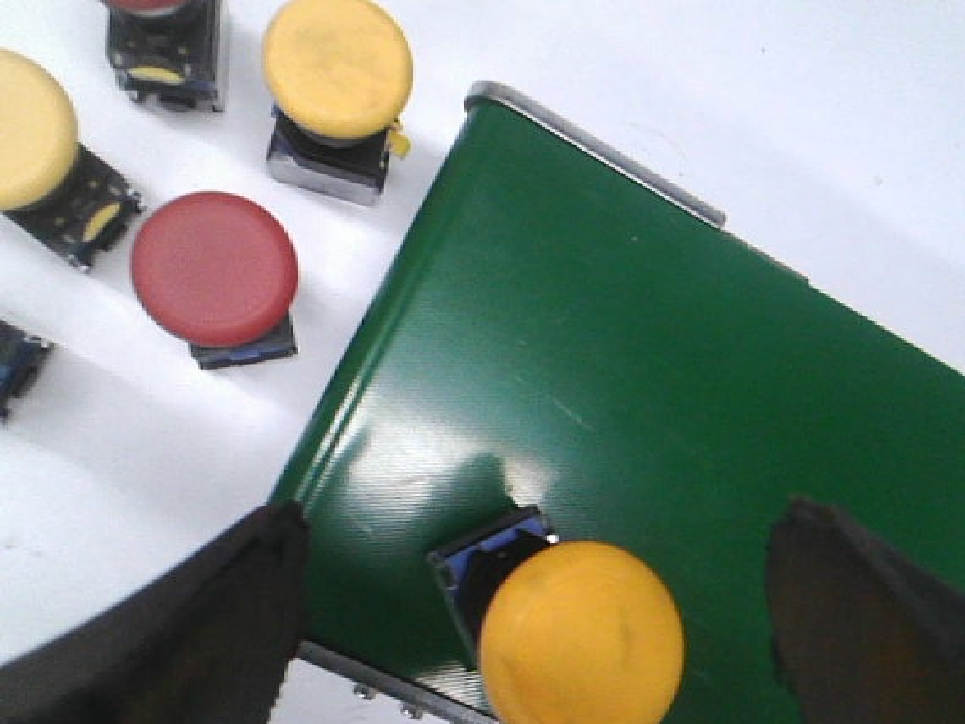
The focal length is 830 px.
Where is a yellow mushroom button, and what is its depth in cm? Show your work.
Pixel: (581, 647)
Opposite edges: (479, 651), (683, 651)
Apparent span = 683 - 479 = 204 px
True span ≈ 4.1 cm
Depth = focal length * true span / apparent span = 830 * 4.1 / 204 = 16.7 cm
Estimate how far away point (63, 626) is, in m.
0.255
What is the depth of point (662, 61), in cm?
32.1
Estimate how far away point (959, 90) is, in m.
0.358
